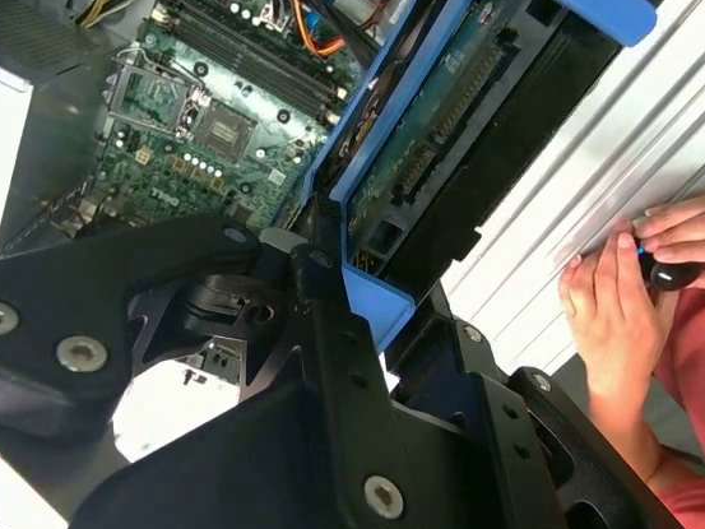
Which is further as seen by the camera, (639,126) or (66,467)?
(639,126)

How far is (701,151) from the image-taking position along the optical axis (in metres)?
0.465

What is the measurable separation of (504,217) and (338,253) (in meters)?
0.407

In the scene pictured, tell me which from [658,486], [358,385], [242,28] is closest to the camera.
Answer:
[358,385]

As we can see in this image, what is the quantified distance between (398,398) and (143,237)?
0.073 metres

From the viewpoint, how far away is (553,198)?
49.0cm

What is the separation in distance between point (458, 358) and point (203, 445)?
0.065 meters

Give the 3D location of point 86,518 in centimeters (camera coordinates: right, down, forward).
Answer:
(-3.0, 2.8, 5.5)

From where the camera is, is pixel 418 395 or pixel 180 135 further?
pixel 180 135

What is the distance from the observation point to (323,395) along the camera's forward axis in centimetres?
7.8

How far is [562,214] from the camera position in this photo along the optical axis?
49.9cm

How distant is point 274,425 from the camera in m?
0.078

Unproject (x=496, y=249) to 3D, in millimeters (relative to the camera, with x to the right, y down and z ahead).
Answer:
(146, -15, 520)

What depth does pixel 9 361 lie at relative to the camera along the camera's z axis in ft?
0.203

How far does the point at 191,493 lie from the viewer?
6.3 centimetres

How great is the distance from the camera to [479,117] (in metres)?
0.113

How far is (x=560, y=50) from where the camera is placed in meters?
0.104

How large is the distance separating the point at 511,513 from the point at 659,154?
489 mm

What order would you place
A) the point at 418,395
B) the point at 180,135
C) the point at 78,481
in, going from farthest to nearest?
the point at 180,135
the point at 418,395
the point at 78,481

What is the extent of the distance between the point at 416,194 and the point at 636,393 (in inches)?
21.14

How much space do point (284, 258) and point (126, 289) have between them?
45mm

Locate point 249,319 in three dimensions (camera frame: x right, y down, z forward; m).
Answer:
(-0.023, 0.012, 0.111)
